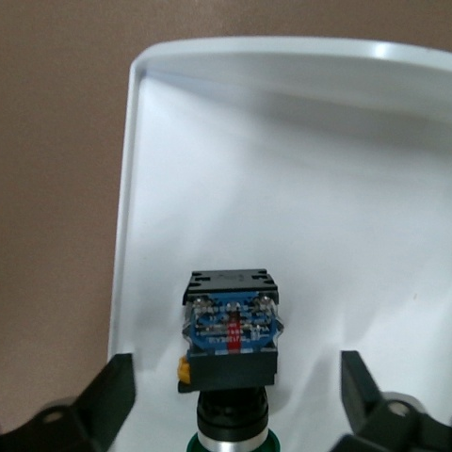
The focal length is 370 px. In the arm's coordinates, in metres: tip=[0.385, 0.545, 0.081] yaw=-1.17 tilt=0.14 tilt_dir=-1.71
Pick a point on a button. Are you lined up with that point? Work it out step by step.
Button: at (232, 363)
Spot straight below the gripper: (237, 360)
Gap right in the image ≈ -0.004 m
Gap up in the image ≈ 0.017 m
Image right, in the arm's axes = (cos(yaw), sin(yaw)) = (cos(-1.17), sin(-1.17)) = (0.390, -0.921)
Image up, in the arm's axes = (-sin(yaw), cos(yaw)) = (0.921, 0.390)
Move = gap right · image right + gap up · image up = -0.004 · (0.390, -0.921) + 0.017 · (0.921, 0.390) = (0.014, 0.010) m
New position = tip + move = (0.385, 0.545) + (0.014, 0.010) = (0.399, 0.555) m
Distance to move = √(0.014² + 0.010²) = 0.017 m
Lined up (within 0.02 m)? 0.017 < 0.02, so yes
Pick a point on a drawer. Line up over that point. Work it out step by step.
Drawer: at (334, 188)
Spot straight below the gripper: (237, 360)
Gap right in the image ≈ 0.046 m
Gap up in the image ≈ 0.075 m
Image right, in the arm's axes = (cos(yaw), sin(yaw)) = (cos(-1.17), sin(-1.17)) = (0.390, -0.921)
Image up, in the arm's axes = (-sin(yaw), cos(yaw)) = (0.921, 0.390)
Move = gap right · image right + gap up · image up = 0.046 · (0.390, -0.921) + 0.075 · (0.921, 0.390) = (0.087, -0.013) m
New position = tip + move = (0.385, 0.545) + (0.087, -0.013) = (0.472, 0.532) m
Distance to move = √(0.087² + (-0.013)²) = 0.088 m
Lined up already (within 0.02 m)? 0.088 ≥ 0.02, so no
